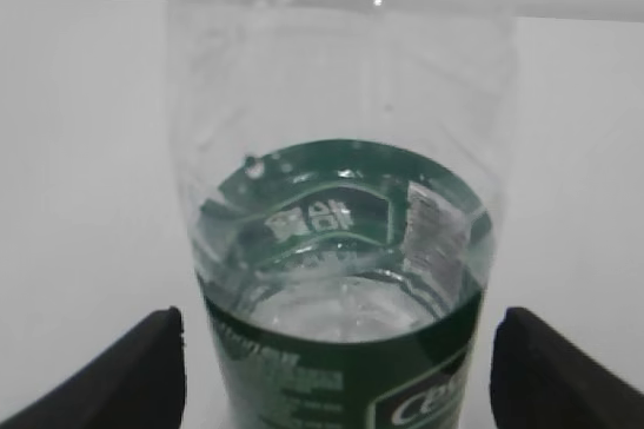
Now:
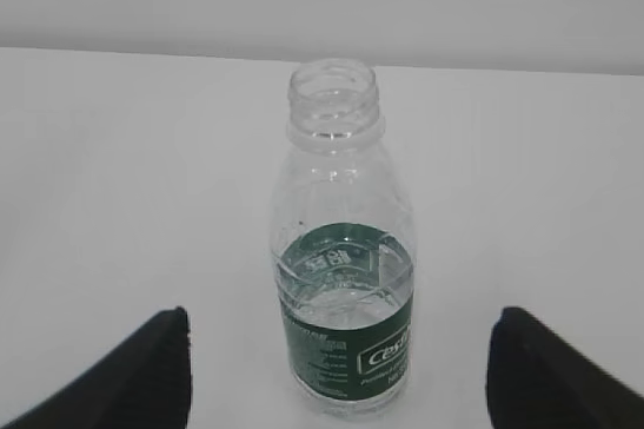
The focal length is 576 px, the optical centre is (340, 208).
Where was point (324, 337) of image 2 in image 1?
[292, 361]
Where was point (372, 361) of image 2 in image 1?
[399, 417]
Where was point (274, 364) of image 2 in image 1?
[209, 413]
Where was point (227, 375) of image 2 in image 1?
out of view
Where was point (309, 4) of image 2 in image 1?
out of view
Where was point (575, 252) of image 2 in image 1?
out of view
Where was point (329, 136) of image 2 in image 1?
out of view
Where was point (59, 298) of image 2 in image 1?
out of view
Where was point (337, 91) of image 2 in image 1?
out of view
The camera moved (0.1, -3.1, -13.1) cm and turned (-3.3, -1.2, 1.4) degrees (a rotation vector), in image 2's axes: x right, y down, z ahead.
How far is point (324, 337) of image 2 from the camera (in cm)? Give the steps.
In image 1: (292, 361)
Lens distortion: small
With the camera's turn undone = (292, 361) rotated by (3.3, 1.2, -1.4) degrees = (308, 327)
Parallax in x = 308 - 324 = -16 px
Pixels from centre = 308 - 340 = -32 px
Depth = (focal length * move right - pixels from centre * move ahead) / parallax = (576 * 0.1 - (-32) * (-13.1)) / (-16) = (57.6 - 419.2) / (-16) = -361.6 / (-16) = 22.6 cm
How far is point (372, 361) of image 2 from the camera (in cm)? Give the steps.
In image 1: (399, 417)
Lens distortion: small
With the camera's turn undone = (399, 417) rotated by (3.3, 1.2, -1.4) degrees = (415, 379)
Parallax in x = 415 - 372 = 43 px
Pixels from centre = 415 - 340 = 75 px
Depth = (focal length * move right - pixels from centre * move ahead) / parallax = (576 * 0.1 - 75 * (-13.1)) / 43 = (57.6 - (-982.5)) / 43 = 1040.1 / 43 = 24.2 cm
